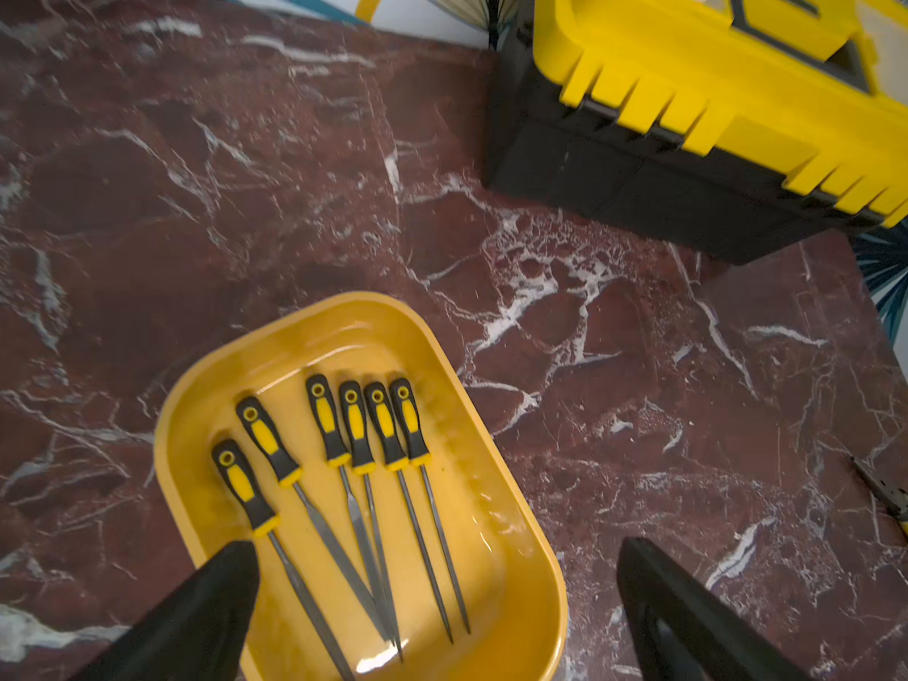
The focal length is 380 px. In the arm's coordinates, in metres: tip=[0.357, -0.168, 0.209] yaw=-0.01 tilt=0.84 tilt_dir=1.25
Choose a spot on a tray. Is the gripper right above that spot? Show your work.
Tray: pixel (360, 336)
Where the gripper would land: (352, 503)
Error right in the image ≈ -0.002 m
Error up in the image ≈ 0.110 m
Image right, in the arm's axes = (cos(yaw), sin(yaw)) = (cos(-0.01), sin(-0.01)) = (1.000, -0.010)
Image up, in the arm's axes = (-sin(yaw), cos(yaw)) = (0.010, 1.000)
Move = error right × image right + error up × image up = -0.002 × (1.000, -0.010) + 0.110 × (0.010, 1.000) = (-0.001, 0.110) m
New position = tip + move = (0.357, -0.168) + (-0.001, 0.110) = (0.356, -0.058) m
Distance to move = √((-0.001)² + 0.110²) = 0.110 m
Lined up (within 0.02 m)? 0.110 ≥ 0.02, so no
